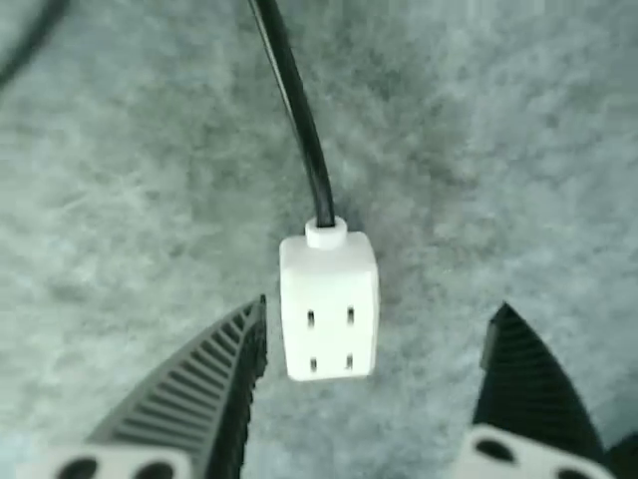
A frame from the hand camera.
Q1. Estimate the extra distance from the camera to the point at (437, 251) compared with the point at (142, 429). (in cm) Answer in JSON.
A1. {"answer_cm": 7.4}

Q2. Let me check the distance from the point at (129, 79) to the point at (614, 227). (in cm) Answer in JSON.
A2. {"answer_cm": 16.1}

Q3. how far apart the point at (397, 255) and the point at (437, 251)
(in cm) Answer in JSON.
A3. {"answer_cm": 1.4}

Q4. Need to know if the point at (614, 227) is further from the camera than the point at (492, 421). Answer in JSON.
A4. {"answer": true}

Q5. How much more remote from the camera is the point at (397, 255) than the point at (129, 79) (cm)? Answer in JSON.
A5. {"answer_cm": 3.3}

Q6. Can you tell how far the point at (204, 450) is from the camera (cm)? Answer in JSON.
A6. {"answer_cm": 7.7}

Q7. Judging from the image, how far is the point at (204, 450) from the point at (142, 429) (cm)? Answer in JSON.
A7. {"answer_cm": 1.4}

